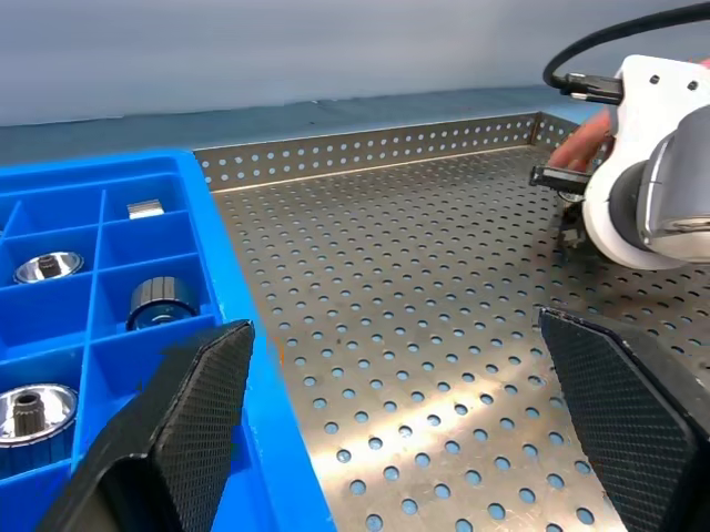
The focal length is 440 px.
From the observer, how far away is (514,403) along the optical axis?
0.746ft

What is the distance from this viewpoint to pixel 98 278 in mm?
214

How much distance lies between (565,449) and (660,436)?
0.164m

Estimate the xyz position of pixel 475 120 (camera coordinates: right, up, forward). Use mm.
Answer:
(136, 176, 509)

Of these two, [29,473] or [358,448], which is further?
[358,448]

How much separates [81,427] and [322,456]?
3.86 inches

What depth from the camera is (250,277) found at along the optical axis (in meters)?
0.305

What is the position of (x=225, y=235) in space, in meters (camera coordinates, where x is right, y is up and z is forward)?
(-0.066, 0.018, 0.219)

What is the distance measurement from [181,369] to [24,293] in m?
0.190

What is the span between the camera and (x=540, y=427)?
21.7 centimetres

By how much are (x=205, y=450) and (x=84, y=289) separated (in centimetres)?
18.5

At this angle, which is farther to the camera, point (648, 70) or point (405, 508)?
point (648, 70)

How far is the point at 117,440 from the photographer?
0.201 feet

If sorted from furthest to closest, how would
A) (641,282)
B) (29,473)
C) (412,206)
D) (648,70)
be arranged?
(412,206) → (641,282) → (648,70) → (29,473)

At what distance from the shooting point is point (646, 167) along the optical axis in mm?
223

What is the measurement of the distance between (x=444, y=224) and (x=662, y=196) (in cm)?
18.7

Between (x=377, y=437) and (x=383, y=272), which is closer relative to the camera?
(x=377, y=437)

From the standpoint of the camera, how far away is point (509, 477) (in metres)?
0.196

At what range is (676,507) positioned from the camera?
0.063 meters

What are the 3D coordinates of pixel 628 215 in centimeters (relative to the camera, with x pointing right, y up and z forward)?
(14.8, 3.1, 23.9)

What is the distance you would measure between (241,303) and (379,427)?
9.2 centimetres

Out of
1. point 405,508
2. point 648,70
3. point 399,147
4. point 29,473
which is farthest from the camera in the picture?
point 399,147

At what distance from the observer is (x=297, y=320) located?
273mm
